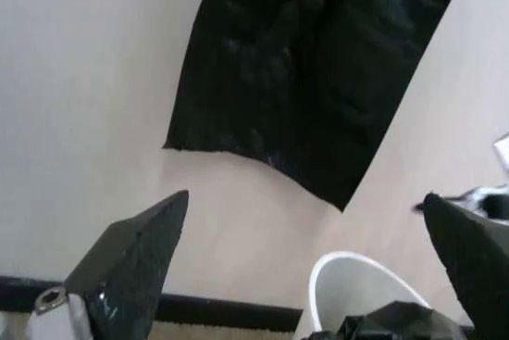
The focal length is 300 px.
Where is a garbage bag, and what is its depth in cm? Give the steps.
Pixel: (297, 70)
Edge pixels: (195, 21), (402, 94)
Size in pixels = √((402 − 195)² + (94 − 21)²) = 219 px
Physical size ≈ 29.1 cm
Distance = focal length × physical size ÷ size in pixels = 300 × 29.1 ÷ 219 = 39.9 cm
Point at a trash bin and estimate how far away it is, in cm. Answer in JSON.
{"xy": [349, 283], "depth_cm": 49.9}
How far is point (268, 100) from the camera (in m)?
0.410
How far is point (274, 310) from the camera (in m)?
0.673
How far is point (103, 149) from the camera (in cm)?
41.8
